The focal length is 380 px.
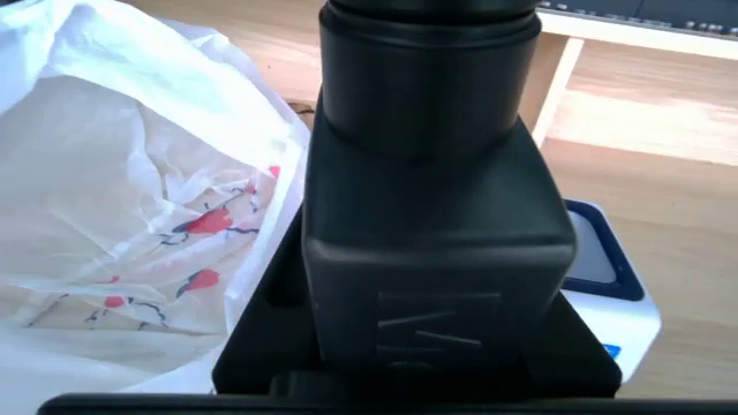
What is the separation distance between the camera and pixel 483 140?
2.42 inches

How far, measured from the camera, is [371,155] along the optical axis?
0.06 meters

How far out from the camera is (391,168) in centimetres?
6.1

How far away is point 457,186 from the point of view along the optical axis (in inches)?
2.32
